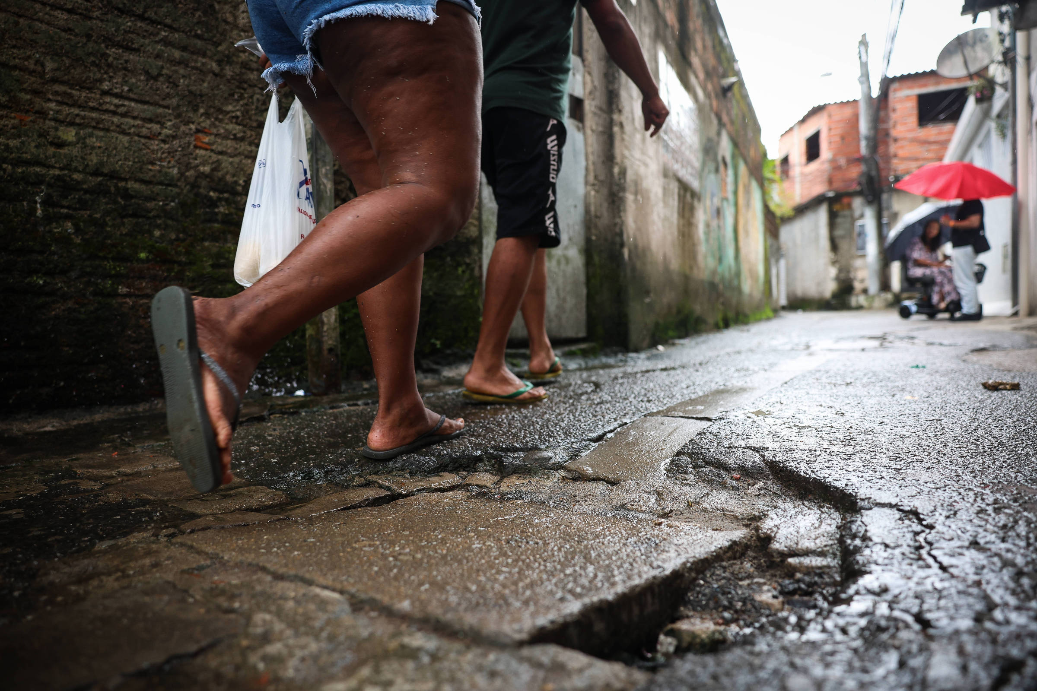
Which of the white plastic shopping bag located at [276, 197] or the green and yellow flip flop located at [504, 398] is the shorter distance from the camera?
the white plastic shopping bag

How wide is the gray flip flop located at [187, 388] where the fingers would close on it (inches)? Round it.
around 3 inches

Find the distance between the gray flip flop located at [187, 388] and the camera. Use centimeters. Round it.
around 89 centimeters

